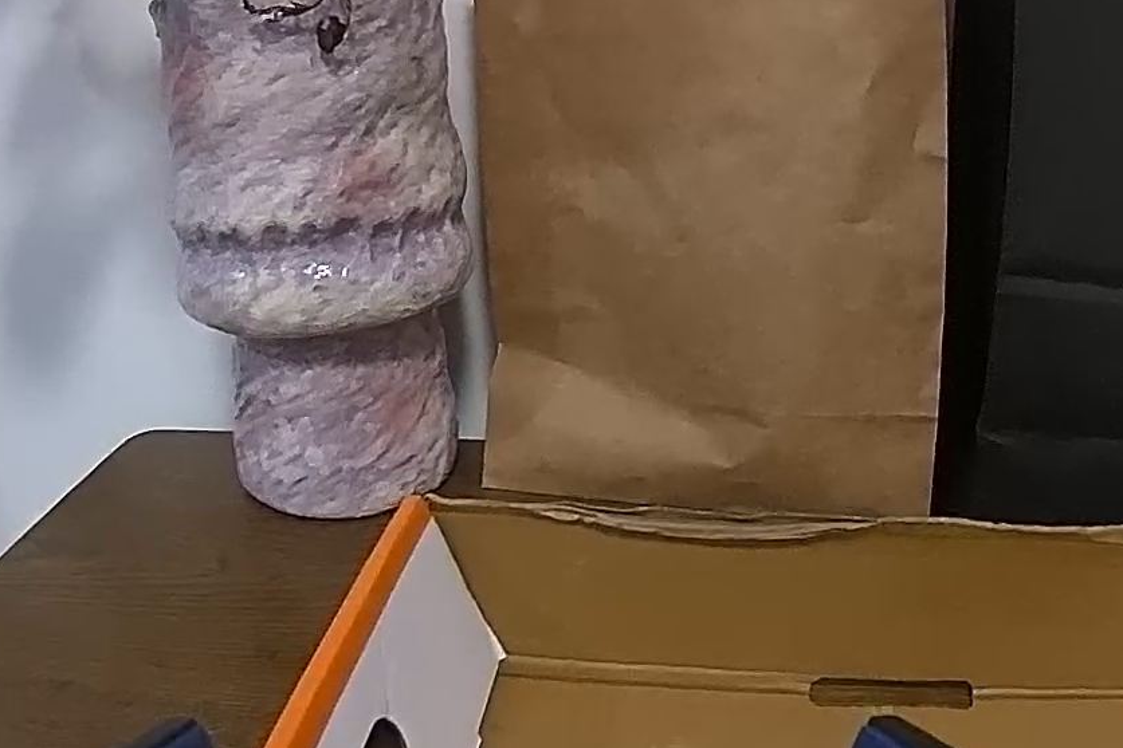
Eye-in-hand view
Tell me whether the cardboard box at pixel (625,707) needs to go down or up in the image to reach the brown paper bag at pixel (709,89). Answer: up
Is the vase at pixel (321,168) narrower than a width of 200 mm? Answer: yes
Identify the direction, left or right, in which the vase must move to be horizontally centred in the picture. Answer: right
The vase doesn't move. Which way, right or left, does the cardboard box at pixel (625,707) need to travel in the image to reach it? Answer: left
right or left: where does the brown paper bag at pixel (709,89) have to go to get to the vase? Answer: left
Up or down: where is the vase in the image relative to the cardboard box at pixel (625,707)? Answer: up
